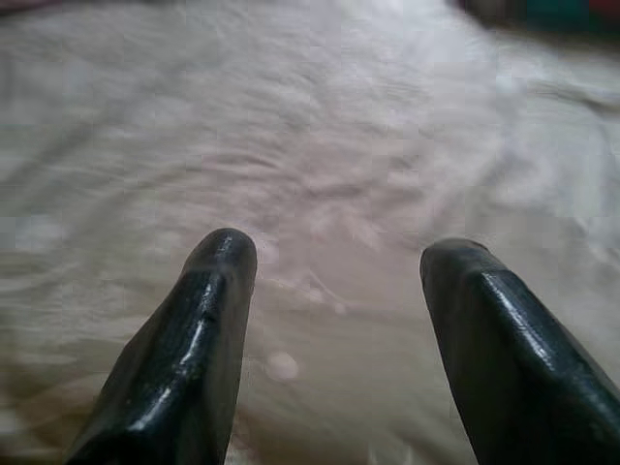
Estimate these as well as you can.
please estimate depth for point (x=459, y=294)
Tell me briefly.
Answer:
The range from the camera to point (x=459, y=294) is 7.9 centimetres.
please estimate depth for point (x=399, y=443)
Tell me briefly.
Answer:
The range from the camera to point (x=399, y=443) is 25.2 centimetres.
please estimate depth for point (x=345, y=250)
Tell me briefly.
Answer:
The range from the camera to point (x=345, y=250) is 34.0 centimetres.
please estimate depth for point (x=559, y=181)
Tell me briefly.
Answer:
The range from the camera to point (x=559, y=181) is 46.3 centimetres.
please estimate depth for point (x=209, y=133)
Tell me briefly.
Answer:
The range from the camera to point (x=209, y=133) is 41.9 centimetres.
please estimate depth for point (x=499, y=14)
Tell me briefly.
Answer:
The range from the camera to point (x=499, y=14) is 82.4 centimetres.
